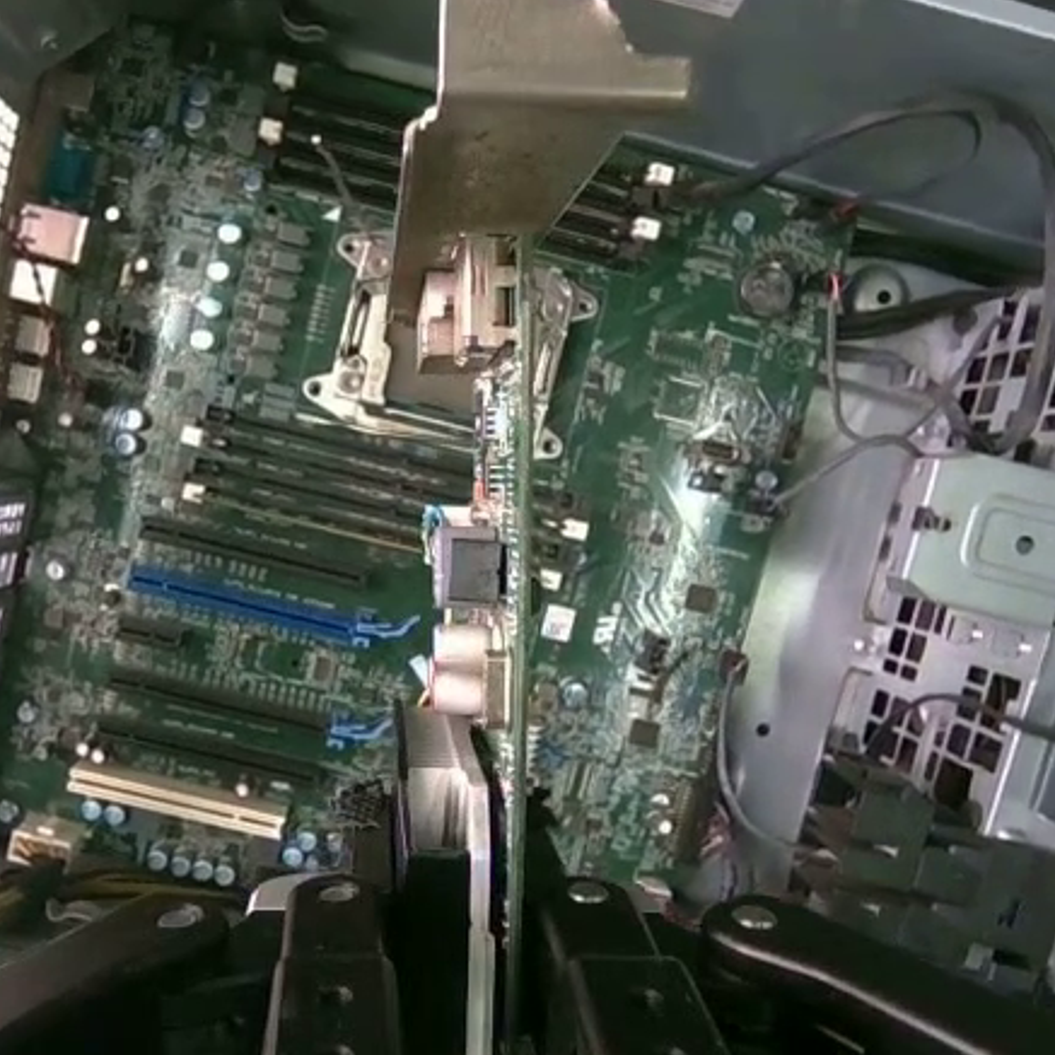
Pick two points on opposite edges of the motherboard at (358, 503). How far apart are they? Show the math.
Real size ≈ 29.9 cm
Edge pixels: (10, 424), (754, 593)
Size in the image = √((754 - 10)² + (593 - 424)²) = 763 px
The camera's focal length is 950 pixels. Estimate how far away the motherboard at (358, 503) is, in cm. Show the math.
Distance from the camera = focal length × real size / size in the image = 950 × 29.9 / 763 = 37.2 cm
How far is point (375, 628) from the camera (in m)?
0.37
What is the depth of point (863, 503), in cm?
39.2
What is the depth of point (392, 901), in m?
0.12
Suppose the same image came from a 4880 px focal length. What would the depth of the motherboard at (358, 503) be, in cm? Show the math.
Distance from the camera = focal length × real size / size in the image = 4880 × 29.9 / 763 = 191.2 cm
